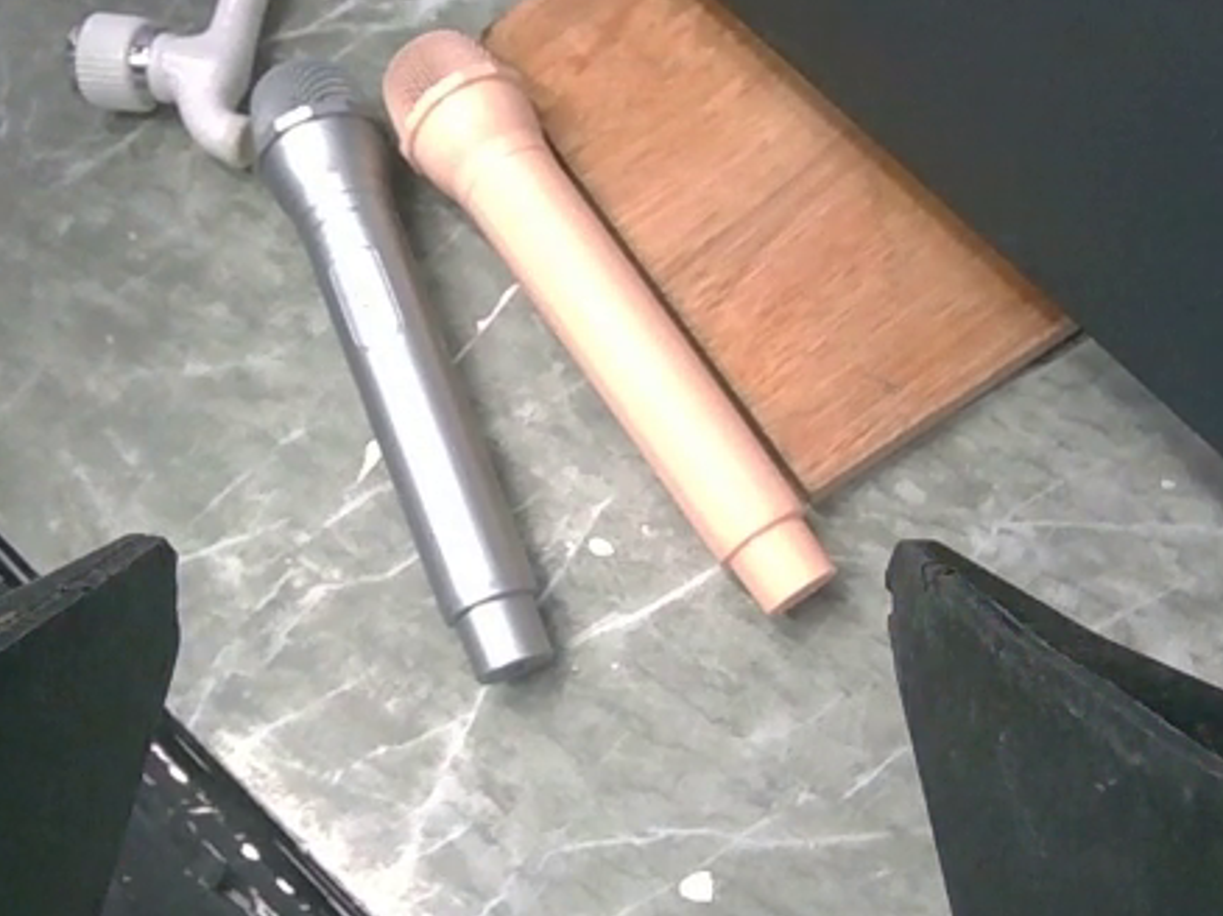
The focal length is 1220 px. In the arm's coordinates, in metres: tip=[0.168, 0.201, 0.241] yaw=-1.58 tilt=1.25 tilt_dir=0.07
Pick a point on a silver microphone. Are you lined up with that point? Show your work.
Silver microphone: pixel (325, 160)
Spot straight below the gripper: (757, 744)
Offset right in the image ≈ -0.132 m
Offset up in the image ≈ 0.194 m
Image right, in the arm's axes = (cos(yaw), sin(yaw)) = (cos(-1.58), sin(-1.58)) = (-0.009, -1.000)
Image up, in the arm's axes = (-sin(yaw), cos(yaw)) = (1.000, -0.009)
Move = offset right × image right + offset up × image up = -0.132 × (-0.009, -1.000) + 0.194 × (1.000, -0.009) = (0.195, 0.130) m
Target = tip + move = (0.168, 0.201) + (0.195, 0.130) = (0.363, 0.331) m
Distance to move = √(0.195² + 0.130²) = 0.234 m
Lined up (within 0.02 m)? 0.234 ≥ 0.02, so no
